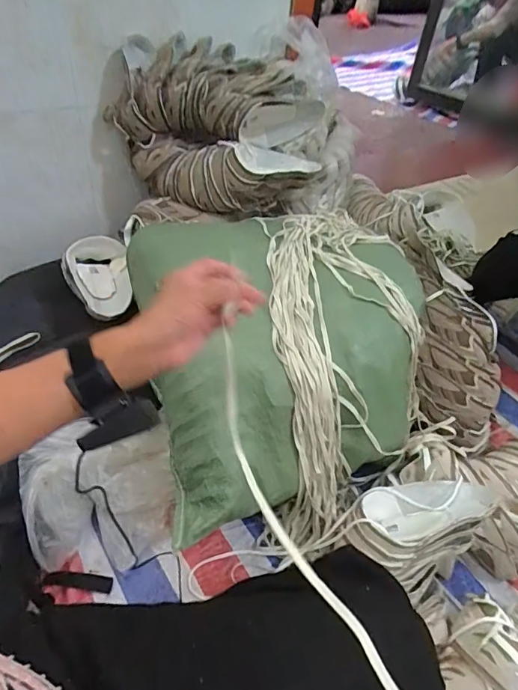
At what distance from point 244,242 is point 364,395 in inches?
15.10

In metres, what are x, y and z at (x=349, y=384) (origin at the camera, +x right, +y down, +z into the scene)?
(0.145, 0.063, 0.734)

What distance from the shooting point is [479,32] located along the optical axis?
2.211 meters

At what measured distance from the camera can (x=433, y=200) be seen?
1.401 metres

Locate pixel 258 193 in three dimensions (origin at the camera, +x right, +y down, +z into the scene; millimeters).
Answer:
(-1, -356, 1081)

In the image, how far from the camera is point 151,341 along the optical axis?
403 mm

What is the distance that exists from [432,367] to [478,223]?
1.052m

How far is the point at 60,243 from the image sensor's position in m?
1.252

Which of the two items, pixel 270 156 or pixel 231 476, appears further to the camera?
pixel 270 156

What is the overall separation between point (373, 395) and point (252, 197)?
0.595 meters

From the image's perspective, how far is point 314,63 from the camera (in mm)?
1090

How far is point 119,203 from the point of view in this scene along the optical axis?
4.003ft

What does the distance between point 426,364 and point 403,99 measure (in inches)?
82.38

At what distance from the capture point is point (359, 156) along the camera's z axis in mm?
2145

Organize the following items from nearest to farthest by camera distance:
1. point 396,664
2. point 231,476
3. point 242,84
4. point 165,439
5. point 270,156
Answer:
point 396,664, point 231,476, point 165,439, point 242,84, point 270,156

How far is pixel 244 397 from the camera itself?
71.8cm

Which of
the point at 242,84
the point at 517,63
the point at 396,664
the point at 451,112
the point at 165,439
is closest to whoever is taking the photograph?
the point at 396,664

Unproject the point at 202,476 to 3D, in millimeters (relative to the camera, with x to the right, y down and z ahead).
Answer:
(-87, 201, 706)

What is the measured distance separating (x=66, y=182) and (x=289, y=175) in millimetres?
546

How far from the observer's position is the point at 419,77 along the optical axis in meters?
2.356

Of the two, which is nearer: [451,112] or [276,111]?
[276,111]

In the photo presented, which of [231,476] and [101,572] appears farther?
[101,572]

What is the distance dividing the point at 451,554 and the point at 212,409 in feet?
1.499
